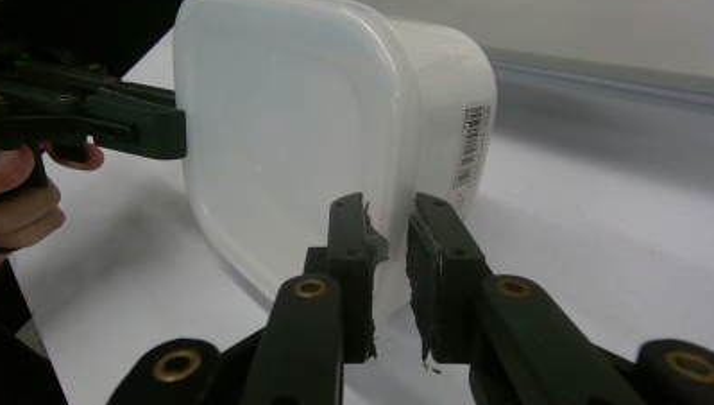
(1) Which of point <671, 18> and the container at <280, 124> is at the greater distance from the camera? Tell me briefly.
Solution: Of point <671, 18> and the container at <280, 124>, the one sitting further away is point <671, 18>.
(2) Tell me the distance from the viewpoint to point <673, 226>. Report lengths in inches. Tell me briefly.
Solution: Measured from the camera, point <673, 226> is 6.0 inches away.
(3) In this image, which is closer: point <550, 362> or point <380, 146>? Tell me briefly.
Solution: Between point <550, 362> and point <380, 146>, the lens is nearest to point <550, 362>.
